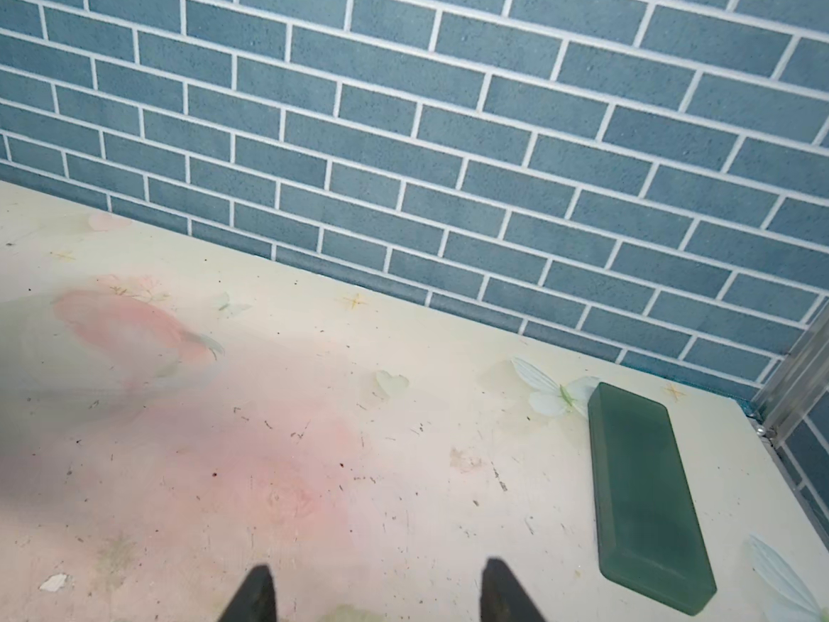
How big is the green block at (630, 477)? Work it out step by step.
Real span ~ 19.5 cm
Edges: (604, 383), (665, 605)
Apparent span = sqrt((665 - 604)**2 + (605 - 383)**2) = 230 px
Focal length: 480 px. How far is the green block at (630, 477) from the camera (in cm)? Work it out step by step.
Depth = focal length * real span / apparent span = 480 * 19.5 / 230 = 40.7 cm
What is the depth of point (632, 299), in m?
0.56
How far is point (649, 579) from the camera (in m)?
0.34
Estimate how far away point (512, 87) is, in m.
0.49
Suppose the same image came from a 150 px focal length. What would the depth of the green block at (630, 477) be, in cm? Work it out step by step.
Depth = focal length * real span / apparent span = 150 * 19.5 / 230 = 12.7 cm
